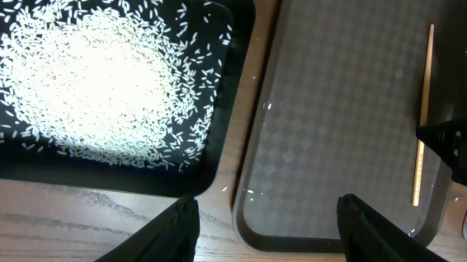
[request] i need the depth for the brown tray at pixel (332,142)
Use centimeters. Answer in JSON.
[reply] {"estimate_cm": 31.2}
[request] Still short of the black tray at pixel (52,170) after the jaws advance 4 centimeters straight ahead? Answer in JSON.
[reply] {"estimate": true}
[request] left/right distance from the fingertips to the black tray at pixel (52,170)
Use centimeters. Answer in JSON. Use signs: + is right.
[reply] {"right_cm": -16.8}
